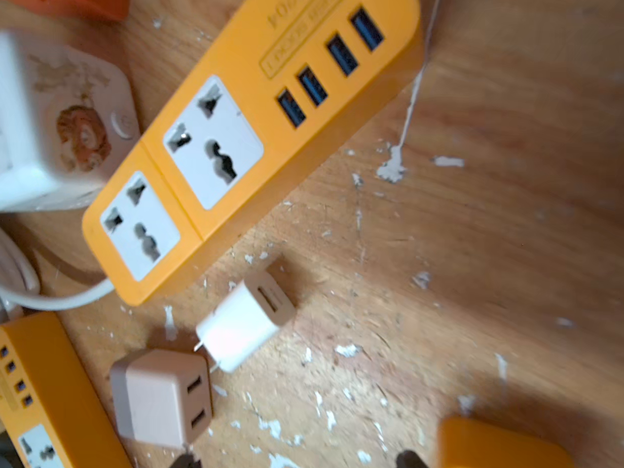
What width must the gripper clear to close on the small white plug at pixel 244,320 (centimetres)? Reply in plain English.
The real width of the small white plug at pixel 244,320 is roughly 2.5 cm.
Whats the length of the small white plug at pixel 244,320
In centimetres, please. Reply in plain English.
Judging from the image, the small white plug at pixel 244,320 is about 4.1 cm long.
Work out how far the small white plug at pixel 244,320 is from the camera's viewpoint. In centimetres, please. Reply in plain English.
The depth of the small white plug at pixel 244,320 is 14.3 cm.
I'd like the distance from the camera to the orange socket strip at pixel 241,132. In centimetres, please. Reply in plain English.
Looking through the camera, the orange socket strip at pixel 241,132 is about 12.5 cm away.
